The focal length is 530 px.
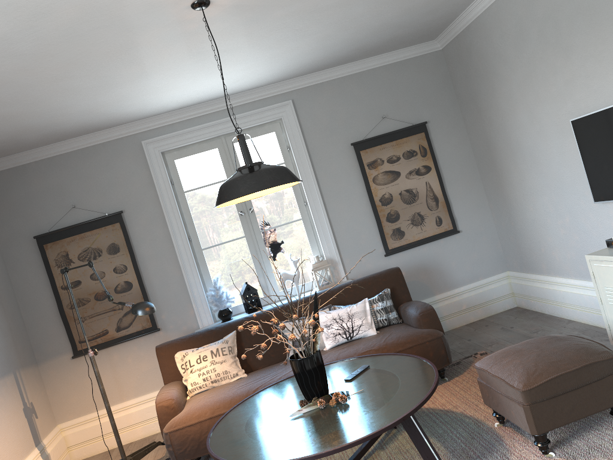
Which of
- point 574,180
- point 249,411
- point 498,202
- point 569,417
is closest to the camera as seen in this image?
point 569,417

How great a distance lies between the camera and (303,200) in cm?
508

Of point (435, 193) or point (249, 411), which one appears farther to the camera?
point (435, 193)

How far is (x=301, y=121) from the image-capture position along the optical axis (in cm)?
505

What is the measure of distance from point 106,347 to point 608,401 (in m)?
3.91

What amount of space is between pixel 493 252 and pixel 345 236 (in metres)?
1.51

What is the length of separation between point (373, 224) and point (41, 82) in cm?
307

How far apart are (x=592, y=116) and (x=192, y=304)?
3.55 m

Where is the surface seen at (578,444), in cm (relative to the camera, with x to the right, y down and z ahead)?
(134, 107, 261)

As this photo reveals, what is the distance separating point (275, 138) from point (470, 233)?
2130mm

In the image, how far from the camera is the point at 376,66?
515cm

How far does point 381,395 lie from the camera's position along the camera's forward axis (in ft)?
8.91

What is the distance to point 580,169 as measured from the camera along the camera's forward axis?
3.79 metres

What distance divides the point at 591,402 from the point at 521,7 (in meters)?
2.80

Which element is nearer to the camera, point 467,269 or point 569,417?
point 569,417

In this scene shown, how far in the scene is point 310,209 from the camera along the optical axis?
5032 mm

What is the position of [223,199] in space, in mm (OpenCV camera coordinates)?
(-426, -138, 2726)

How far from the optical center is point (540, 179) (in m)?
4.31

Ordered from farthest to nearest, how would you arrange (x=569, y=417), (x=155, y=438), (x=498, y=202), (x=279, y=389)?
(x=498, y=202) > (x=155, y=438) > (x=279, y=389) > (x=569, y=417)

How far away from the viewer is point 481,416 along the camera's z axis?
3.20 metres

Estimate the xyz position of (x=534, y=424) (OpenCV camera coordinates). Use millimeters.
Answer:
(1086, 942, 2530)

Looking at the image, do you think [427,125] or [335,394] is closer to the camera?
[335,394]

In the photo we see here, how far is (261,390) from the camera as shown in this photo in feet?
11.2
